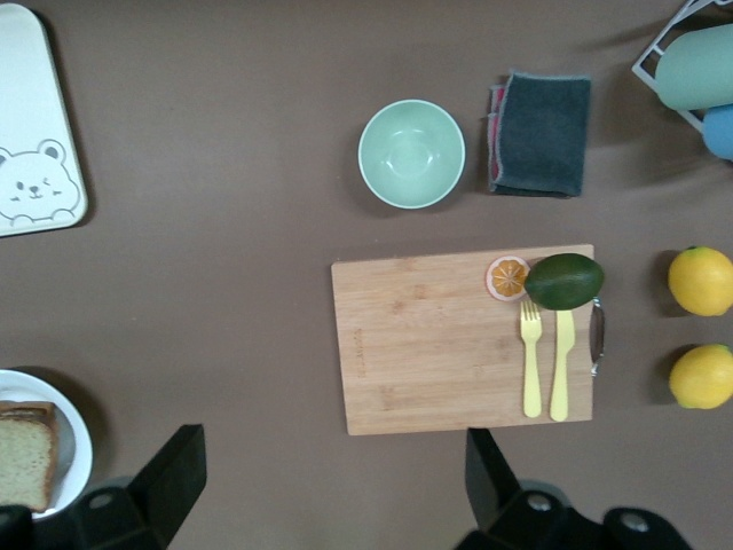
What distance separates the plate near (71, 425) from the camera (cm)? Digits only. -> 61.8
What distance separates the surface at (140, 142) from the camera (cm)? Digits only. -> 56.5
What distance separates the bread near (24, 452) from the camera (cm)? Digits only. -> 58.5
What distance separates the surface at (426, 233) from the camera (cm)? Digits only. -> 56.9
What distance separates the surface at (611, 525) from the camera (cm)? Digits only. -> 9.6
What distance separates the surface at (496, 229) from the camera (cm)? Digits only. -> 56.4
